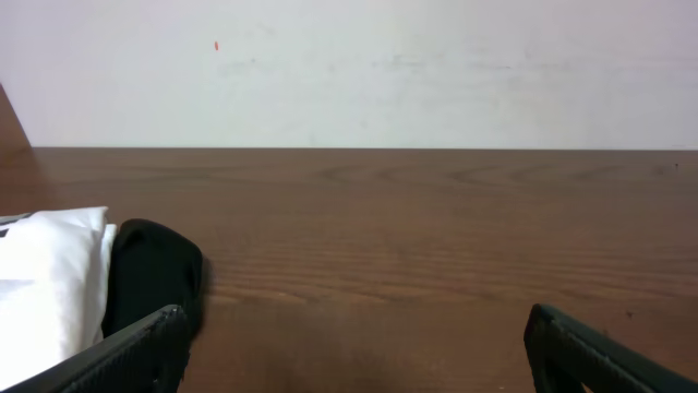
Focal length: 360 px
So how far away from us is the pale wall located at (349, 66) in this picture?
approx. 55.7 cm
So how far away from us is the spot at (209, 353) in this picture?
approx. 27.4 cm
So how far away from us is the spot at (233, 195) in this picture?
approx. 48.0 cm
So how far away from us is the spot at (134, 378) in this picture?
approx. 7.5 cm
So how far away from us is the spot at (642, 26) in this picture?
approx. 53.5 cm
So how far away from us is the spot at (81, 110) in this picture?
approx. 58.6 cm
